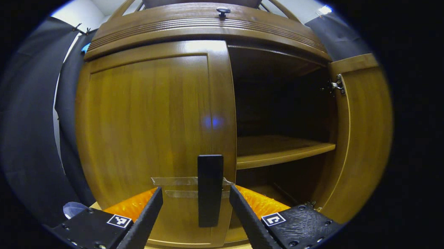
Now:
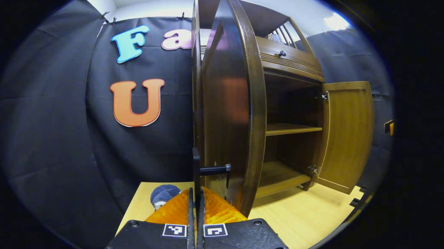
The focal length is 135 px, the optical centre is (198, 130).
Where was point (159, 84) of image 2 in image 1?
hidden
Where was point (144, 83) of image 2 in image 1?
hidden
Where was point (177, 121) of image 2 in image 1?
hidden
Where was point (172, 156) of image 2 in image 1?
hidden
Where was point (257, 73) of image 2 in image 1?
moved
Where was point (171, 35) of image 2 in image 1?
hidden
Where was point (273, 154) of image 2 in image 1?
[262, 177]
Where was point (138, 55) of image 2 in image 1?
hidden
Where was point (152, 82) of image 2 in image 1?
hidden
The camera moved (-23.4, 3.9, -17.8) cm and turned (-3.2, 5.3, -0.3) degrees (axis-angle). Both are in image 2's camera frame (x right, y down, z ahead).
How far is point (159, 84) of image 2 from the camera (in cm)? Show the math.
Match in image 1: hidden, so can't triangulate
Estimated depth ≈ 67.2 cm
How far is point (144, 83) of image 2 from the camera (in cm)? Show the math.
Match in image 1: hidden, so can't triangulate
Estimated depth ≈ 65.0 cm
